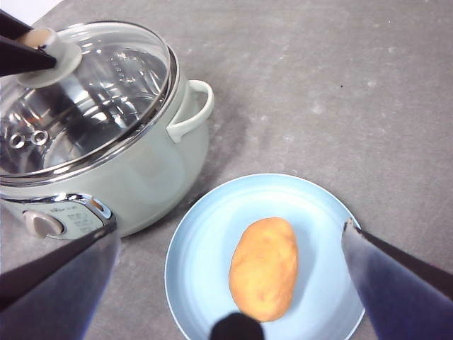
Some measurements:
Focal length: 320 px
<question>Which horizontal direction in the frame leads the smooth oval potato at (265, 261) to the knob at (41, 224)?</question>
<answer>left</answer>
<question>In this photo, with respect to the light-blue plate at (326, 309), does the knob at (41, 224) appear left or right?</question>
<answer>left</answer>
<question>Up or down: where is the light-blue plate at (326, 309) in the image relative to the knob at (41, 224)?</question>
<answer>down</answer>
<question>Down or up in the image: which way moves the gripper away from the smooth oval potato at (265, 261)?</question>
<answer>up</answer>
